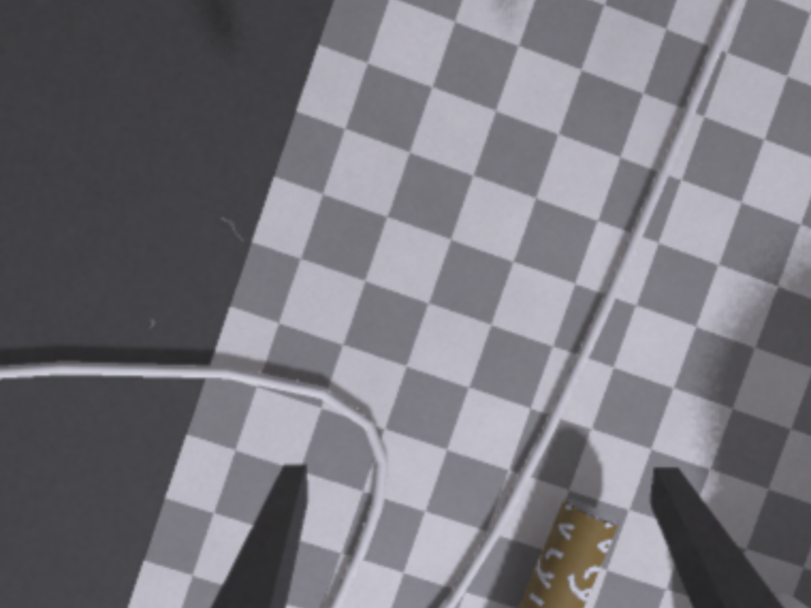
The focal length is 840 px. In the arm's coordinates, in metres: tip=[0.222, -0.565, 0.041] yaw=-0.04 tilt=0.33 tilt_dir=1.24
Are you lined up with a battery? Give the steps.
Battery: pixel (551, 604)
Going straight down, the gripper lands at: (435, 415)
Offset right in the image: about 0.027 m
Offset up in the image: about -0.043 m
Image right, in the arm's axes = (cos(yaw), sin(yaw)) = (cos(-0.04), sin(-0.04)) = (0.999, -0.040)
Image up, in the arm's axes = (-sin(yaw), cos(yaw)) = (0.040, 0.999)
Move = offset right * image right + offset up * image up = 0.027 * (0.999, -0.040) + (-0.043) * (0.040, 0.999) = (0.025, -0.044) m
Target = tip + move = (0.222, -0.565) + (0.025, -0.044) = (0.247, -0.609) m
Distance to move = sqrt(0.025^2 + (-0.044)^2) = 0.051 m
Lined up (within 0.02 m)? 0.051 >= 0.02, so no
